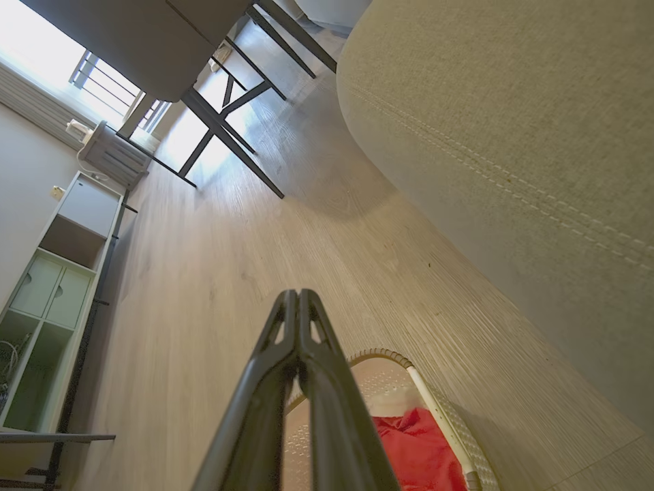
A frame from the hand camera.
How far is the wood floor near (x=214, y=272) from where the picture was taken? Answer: about 117 centimetres
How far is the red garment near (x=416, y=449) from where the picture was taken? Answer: about 41 centimetres
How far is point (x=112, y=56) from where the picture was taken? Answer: about 73 centimetres
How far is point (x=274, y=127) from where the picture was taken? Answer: about 138 centimetres
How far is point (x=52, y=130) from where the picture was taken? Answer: about 290 centimetres
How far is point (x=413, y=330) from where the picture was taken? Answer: about 57 centimetres
